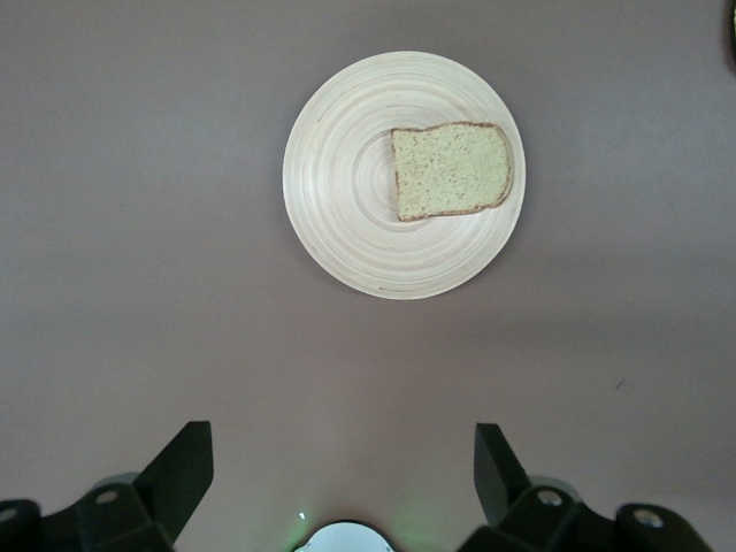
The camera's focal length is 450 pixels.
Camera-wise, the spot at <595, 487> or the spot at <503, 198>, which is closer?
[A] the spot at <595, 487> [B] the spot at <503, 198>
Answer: [B] the spot at <503, 198>
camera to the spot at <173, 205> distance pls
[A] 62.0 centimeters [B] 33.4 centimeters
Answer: [A] 62.0 centimeters
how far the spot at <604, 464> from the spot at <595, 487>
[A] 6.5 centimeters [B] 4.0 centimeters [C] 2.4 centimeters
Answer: [B] 4.0 centimeters
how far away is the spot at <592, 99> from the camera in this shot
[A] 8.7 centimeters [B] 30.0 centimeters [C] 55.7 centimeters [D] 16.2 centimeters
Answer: [C] 55.7 centimeters
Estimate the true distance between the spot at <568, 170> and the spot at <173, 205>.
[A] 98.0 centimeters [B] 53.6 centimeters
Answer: [B] 53.6 centimeters
